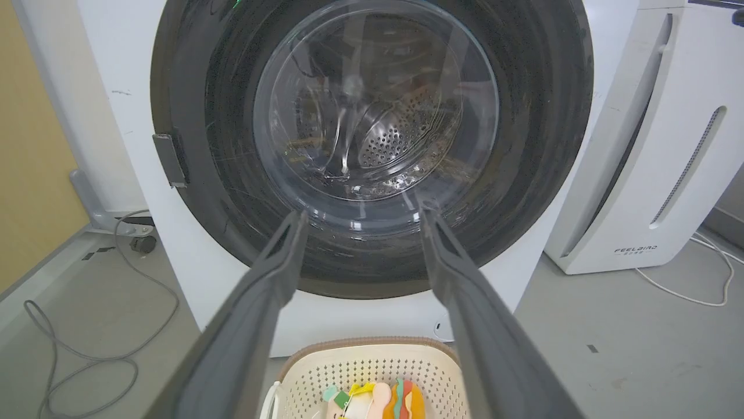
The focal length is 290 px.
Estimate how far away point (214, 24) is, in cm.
26.0
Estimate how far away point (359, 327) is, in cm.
53.9
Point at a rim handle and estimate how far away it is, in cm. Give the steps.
Location: (168, 159)
Edges: (160, 134), (178, 188)
Size in the image = sqrt((178 - 160)^2 + (188 - 134)^2) = 57 px
Physical size: about 6.2 cm
Distance from the camera = focal length * physical size / size in the image = 290 * 6.2 / 57 = 31.5 cm
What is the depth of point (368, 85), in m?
0.359
